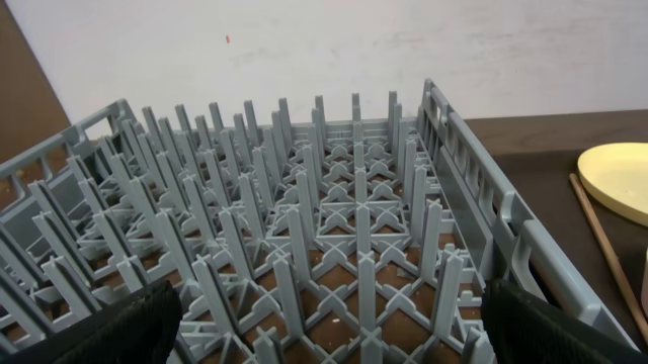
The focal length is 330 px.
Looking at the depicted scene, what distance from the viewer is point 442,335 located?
0.23m

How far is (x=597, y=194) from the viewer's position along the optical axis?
0.36m

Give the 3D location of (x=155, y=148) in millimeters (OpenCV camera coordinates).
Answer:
(-263, -53, 503)

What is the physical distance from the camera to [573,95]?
565 mm

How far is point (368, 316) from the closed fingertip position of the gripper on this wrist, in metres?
0.14

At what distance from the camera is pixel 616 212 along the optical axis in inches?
13.59

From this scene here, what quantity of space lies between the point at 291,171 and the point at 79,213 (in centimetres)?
26.8

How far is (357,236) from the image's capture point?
25.9 cm

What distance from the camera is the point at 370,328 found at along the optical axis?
22.6 centimetres

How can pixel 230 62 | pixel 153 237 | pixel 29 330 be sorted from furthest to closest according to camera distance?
1. pixel 230 62
2. pixel 153 237
3. pixel 29 330

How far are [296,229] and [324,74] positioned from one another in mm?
379

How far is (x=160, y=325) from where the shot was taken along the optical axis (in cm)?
8.8

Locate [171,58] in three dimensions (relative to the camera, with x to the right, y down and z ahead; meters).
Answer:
(-0.265, -0.213, 0.558)

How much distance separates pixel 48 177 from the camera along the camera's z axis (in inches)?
15.05

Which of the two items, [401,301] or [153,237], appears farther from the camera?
[153,237]

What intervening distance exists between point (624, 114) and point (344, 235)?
0.56 meters

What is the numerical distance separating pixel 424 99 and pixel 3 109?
0.65 m

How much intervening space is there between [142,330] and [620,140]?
638mm

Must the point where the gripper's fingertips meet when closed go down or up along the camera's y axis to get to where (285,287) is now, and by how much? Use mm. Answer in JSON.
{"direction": "down", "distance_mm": 35}

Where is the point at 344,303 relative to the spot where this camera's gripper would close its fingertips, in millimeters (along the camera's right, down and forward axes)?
(15, 62, 164)

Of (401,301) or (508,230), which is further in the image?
(401,301)

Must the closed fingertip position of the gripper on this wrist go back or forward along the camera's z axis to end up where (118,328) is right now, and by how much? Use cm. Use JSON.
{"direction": "back", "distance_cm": 2.3}

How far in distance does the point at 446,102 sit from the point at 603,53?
0.36 metres

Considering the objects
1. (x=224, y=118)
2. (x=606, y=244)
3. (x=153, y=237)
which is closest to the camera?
(x=606, y=244)

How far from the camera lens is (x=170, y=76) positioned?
573mm

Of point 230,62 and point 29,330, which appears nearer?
point 29,330

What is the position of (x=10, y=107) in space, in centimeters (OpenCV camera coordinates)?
(-50.7, -12.0, 52.3)
